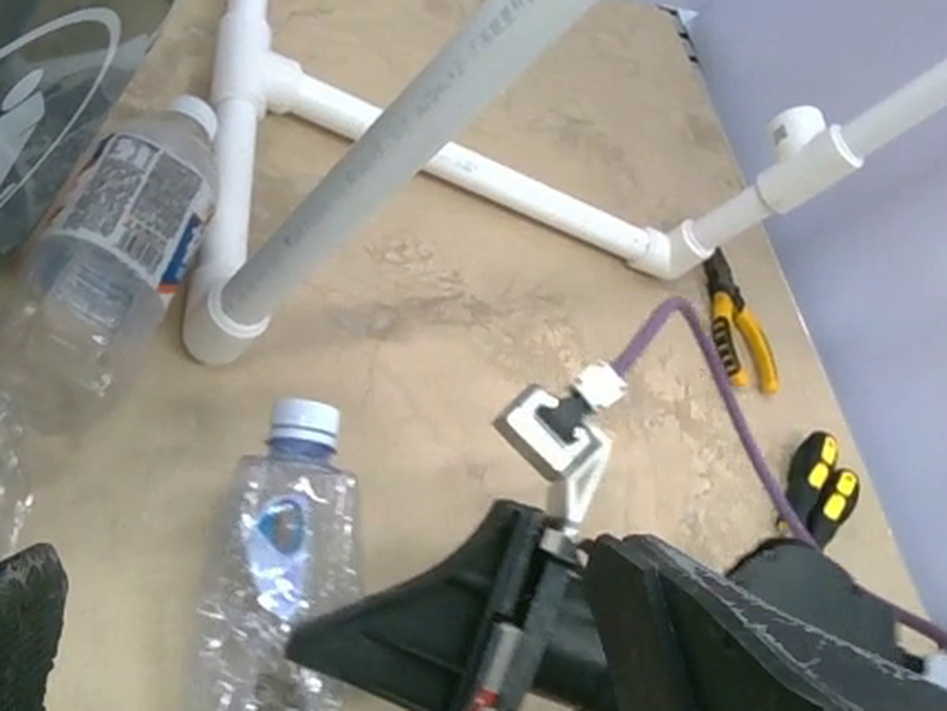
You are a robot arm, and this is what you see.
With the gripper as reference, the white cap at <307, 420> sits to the left.
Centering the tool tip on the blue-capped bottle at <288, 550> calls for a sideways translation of four centimetres to the left.
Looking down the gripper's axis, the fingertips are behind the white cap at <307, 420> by twenty centimetres.
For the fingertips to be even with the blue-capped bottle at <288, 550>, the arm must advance fifteen centimetres.
